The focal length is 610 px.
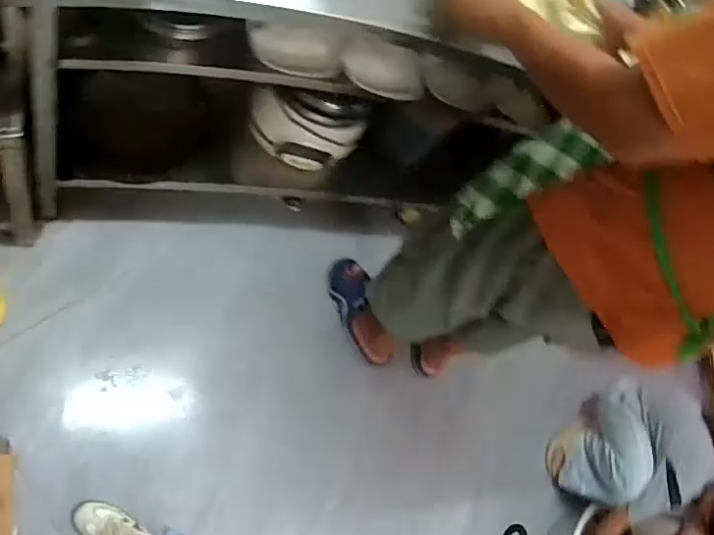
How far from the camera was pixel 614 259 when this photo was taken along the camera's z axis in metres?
0.844

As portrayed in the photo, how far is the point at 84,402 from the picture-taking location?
48.65 inches

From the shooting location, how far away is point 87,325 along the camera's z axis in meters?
1.297

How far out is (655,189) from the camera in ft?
2.118

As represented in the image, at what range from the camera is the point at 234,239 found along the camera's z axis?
4.986ft

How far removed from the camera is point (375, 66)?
1.036 m

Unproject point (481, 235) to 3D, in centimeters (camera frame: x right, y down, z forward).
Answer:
(20.0, -5.5, 95.5)

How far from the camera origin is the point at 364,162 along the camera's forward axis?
1.624m

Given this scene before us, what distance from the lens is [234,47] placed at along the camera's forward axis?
943 mm

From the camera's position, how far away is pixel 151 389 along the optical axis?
4.286 ft

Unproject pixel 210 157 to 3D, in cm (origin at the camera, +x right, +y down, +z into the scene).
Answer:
(-35.2, -27.9, 146.6)
